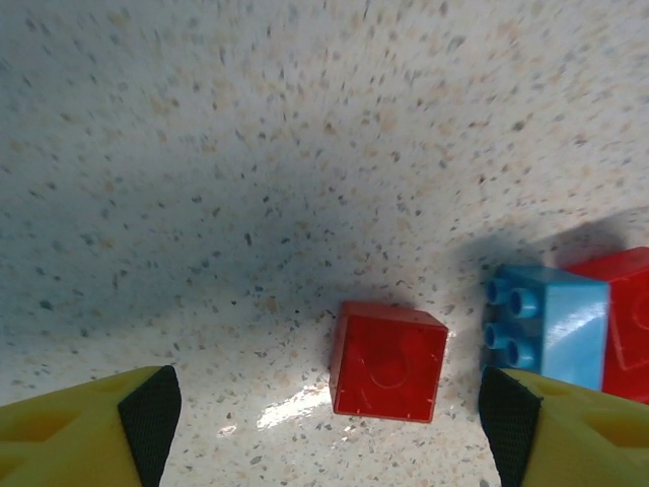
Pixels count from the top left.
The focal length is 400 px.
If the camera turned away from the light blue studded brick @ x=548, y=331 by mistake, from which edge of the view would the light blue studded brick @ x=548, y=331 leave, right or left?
right
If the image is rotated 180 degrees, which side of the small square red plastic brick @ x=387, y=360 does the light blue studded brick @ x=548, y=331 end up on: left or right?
left
